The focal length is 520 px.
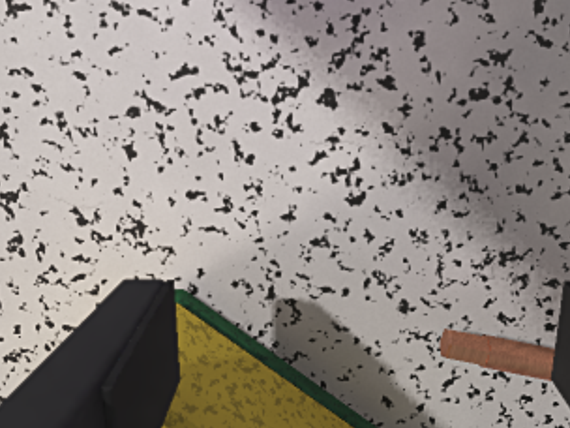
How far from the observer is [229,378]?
0.414 feet

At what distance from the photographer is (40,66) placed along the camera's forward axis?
12.3 cm

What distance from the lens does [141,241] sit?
5.42 inches

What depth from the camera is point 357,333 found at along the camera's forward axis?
0.144 metres

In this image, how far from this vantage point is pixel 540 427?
153mm

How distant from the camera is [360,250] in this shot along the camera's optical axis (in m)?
0.136

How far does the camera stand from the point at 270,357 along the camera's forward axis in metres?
0.144

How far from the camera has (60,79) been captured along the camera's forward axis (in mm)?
124

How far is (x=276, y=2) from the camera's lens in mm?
115

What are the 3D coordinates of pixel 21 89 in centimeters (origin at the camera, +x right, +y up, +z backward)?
(-6.1, 3.0, -12.5)
